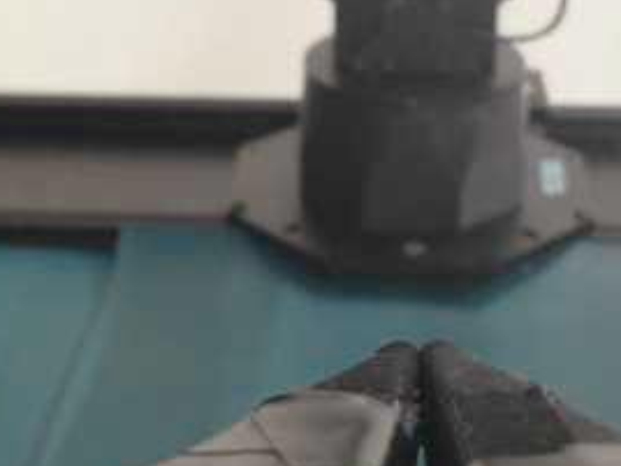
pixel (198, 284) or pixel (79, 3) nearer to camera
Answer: pixel (198, 284)
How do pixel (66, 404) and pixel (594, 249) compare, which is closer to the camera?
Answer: pixel (66, 404)
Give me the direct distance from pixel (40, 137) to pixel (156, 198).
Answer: about 114 millimetres
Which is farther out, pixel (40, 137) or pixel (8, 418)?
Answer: pixel (40, 137)
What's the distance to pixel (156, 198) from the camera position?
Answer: about 823 millimetres
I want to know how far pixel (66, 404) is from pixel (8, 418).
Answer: about 25 millimetres
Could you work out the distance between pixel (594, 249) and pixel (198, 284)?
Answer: about 206 millimetres
